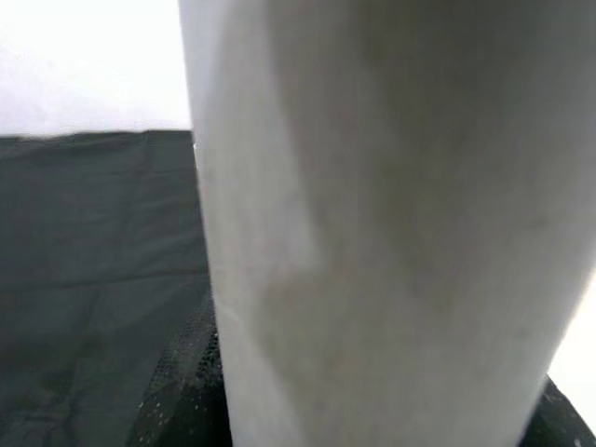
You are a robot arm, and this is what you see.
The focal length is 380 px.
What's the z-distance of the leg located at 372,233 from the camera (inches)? 1.9 inches.
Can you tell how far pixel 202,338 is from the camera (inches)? 2.8 inches.
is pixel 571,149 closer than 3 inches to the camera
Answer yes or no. Yes.
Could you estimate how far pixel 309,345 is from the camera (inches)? 2.3 inches.
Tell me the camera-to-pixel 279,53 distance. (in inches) 1.8 inches.
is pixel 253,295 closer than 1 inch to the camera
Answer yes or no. No.
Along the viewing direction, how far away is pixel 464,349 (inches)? 2.2 inches.
